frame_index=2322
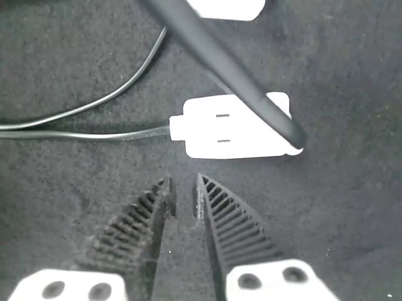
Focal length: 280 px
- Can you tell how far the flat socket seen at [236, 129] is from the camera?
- 138 millimeters
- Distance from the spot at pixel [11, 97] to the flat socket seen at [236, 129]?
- 116 millimeters
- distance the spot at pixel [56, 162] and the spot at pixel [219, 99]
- 95 millimeters
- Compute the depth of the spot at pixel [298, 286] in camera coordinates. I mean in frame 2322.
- 74 millimeters
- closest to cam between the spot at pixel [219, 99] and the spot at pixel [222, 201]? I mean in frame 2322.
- the spot at pixel [222, 201]
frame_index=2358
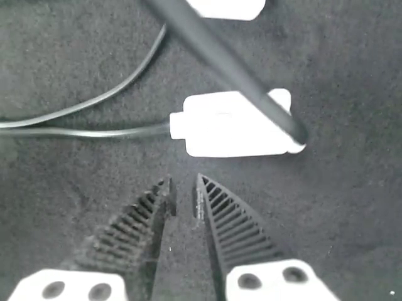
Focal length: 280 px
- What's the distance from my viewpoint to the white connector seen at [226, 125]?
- 139 millimeters
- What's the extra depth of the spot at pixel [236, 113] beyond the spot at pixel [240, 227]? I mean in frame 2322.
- 42 millimeters
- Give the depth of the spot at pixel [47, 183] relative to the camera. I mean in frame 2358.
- 159 millimeters
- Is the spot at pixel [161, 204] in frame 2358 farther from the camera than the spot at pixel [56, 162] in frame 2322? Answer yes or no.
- no
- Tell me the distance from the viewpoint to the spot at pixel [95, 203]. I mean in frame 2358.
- 162 millimeters
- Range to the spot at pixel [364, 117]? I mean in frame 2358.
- 147 millimeters
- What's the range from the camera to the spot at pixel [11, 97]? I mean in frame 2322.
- 148 millimeters
